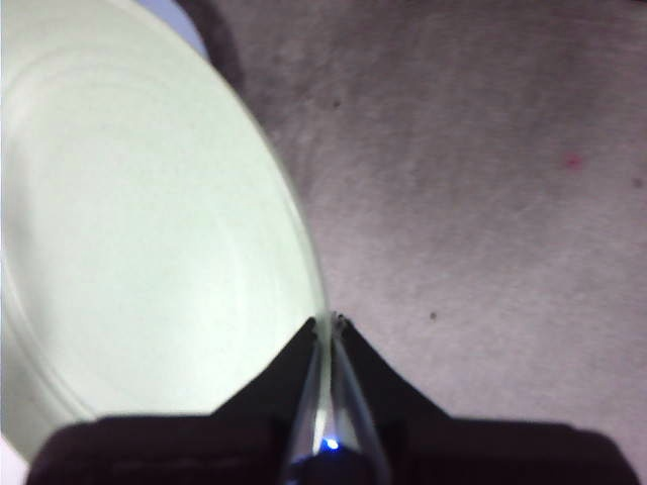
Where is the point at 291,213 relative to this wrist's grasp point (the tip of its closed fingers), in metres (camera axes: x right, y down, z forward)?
(-0.014, -0.035, 0.022)

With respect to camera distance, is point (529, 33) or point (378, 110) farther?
point (378, 110)

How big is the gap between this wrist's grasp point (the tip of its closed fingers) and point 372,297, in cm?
20.7

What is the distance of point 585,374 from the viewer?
29.1cm

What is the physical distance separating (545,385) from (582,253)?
0.297ft

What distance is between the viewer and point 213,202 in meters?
0.161

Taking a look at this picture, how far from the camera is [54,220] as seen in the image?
186 millimetres

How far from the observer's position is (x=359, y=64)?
0.320 metres

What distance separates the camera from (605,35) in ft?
0.870

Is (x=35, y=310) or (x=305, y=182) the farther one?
(x=305, y=182)

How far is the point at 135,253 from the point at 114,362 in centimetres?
5.3

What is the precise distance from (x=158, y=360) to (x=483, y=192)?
0.220 m

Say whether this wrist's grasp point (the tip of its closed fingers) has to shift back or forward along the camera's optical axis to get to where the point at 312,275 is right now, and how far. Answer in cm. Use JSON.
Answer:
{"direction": "forward", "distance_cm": 2.0}

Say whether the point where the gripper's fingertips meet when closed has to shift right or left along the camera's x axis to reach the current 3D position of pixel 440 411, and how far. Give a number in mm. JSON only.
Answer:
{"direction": "right", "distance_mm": 20}

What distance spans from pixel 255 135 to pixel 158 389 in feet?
0.373

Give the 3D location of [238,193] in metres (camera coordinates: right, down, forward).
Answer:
(-0.033, -0.017, 0.158)

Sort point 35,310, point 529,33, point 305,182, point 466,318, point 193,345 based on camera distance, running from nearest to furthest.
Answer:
point 193,345, point 35,310, point 529,33, point 466,318, point 305,182

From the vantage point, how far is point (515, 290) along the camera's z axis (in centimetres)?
30.1

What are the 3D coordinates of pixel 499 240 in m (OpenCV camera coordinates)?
(0.111, 0.000, 0.300)

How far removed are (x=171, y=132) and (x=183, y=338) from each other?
79 millimetres

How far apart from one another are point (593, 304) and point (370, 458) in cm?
25.8

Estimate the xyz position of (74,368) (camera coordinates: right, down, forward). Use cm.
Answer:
(-11.5, 5.7, 20.5)

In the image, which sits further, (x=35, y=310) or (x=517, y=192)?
(x=517, y=192)

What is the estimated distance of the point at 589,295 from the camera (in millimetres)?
285

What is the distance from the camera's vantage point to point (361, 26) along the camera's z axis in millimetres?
316

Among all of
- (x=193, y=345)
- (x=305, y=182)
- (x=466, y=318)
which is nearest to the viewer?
(x=193, y=345)

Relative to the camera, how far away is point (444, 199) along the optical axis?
1.017 ft
